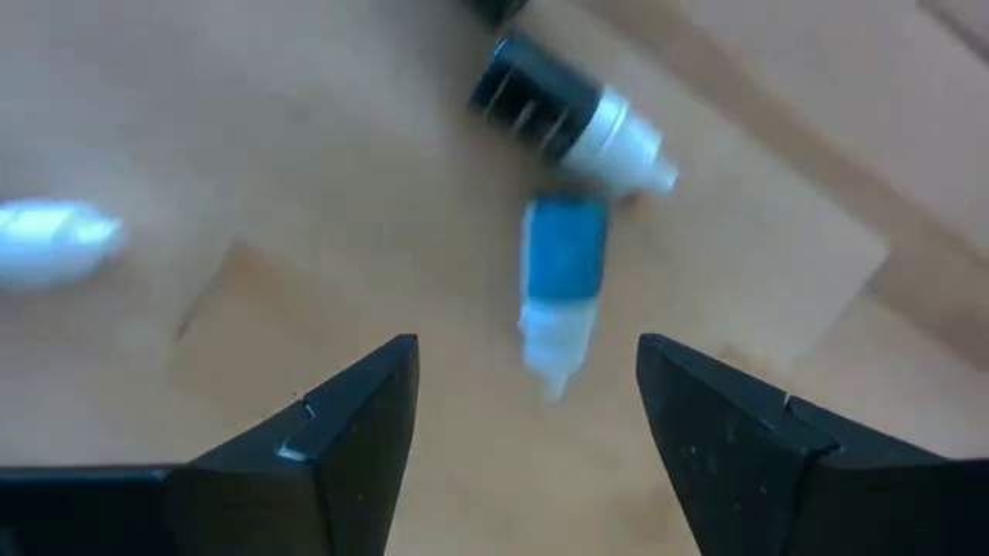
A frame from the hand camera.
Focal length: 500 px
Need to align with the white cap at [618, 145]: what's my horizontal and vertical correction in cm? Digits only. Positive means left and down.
-1.6, -4.4
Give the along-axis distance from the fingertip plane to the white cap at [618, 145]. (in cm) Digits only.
1.4
